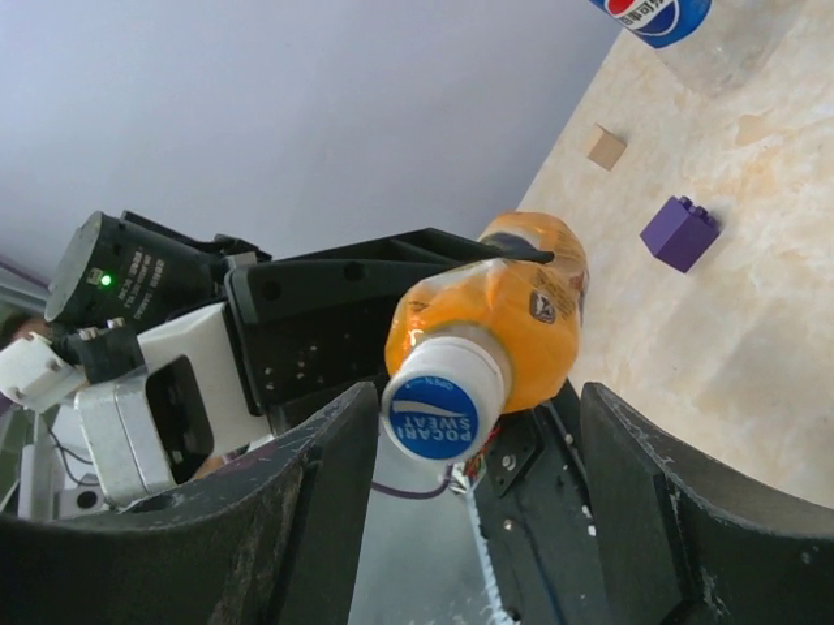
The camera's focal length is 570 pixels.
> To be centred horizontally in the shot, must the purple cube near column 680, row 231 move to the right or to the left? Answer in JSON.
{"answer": "left"}
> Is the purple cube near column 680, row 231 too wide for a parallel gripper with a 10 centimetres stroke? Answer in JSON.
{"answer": false}
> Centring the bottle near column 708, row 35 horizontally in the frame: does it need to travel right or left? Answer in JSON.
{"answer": "left"}
